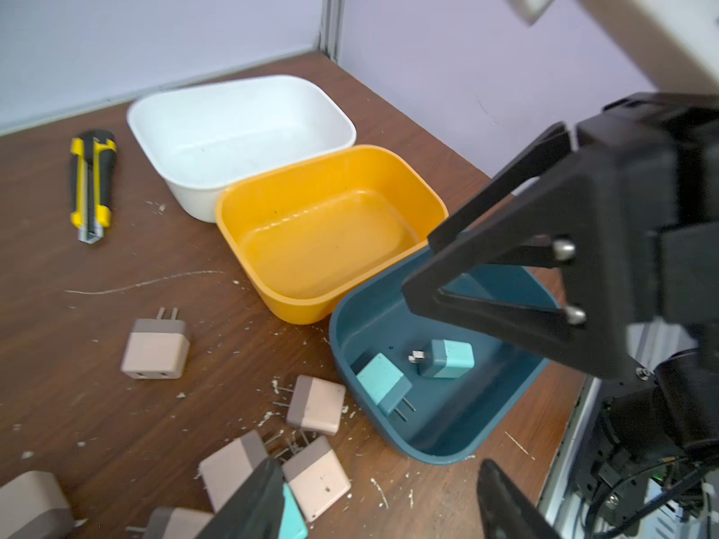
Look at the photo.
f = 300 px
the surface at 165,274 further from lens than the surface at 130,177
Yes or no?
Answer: No
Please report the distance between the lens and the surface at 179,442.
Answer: 25.1 cm
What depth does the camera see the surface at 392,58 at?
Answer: 62.4 cm
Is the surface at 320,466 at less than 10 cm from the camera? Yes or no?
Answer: No
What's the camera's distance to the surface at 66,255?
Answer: 32.3 cm
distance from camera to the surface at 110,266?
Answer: 32.5 cm
